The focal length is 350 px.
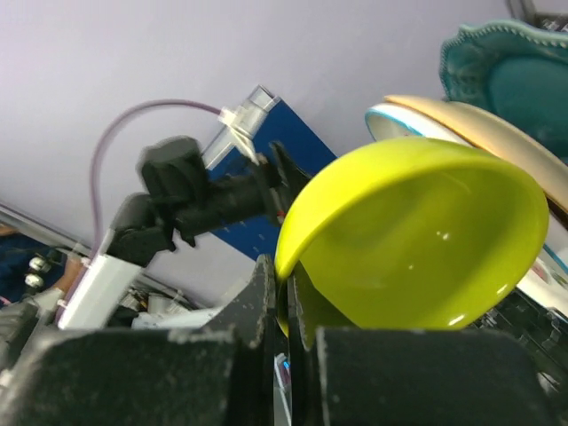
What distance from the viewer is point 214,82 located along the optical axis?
658mm

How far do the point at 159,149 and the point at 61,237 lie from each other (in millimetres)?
500

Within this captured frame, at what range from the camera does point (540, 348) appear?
16.47 inches

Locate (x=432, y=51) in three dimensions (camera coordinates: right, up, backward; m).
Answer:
(0.310, 0.352, -0.735)

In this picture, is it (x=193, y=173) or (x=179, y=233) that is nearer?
(x=193, y=173)

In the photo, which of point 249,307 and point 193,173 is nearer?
point 249,307

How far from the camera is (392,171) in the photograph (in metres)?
0.108

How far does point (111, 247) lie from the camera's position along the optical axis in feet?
1.378

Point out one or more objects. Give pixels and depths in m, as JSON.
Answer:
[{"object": "bowl", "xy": [416, 239], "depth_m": 0.180}, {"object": "teal plate", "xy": [506, 81], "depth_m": 0.240}, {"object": "cream-orange plate", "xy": [461, 121], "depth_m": 0.175}]

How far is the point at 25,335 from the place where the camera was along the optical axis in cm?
49.4

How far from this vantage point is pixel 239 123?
1.338 ft

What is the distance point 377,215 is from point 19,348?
0.548 meters

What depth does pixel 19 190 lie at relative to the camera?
67.2cm

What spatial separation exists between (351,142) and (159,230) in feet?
1.736

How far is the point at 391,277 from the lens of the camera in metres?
0.186

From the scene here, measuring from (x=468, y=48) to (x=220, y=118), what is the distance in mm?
540

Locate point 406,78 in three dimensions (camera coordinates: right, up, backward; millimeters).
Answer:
(260, 301, -751)

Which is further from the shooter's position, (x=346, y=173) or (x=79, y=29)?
(x=79, y=29)
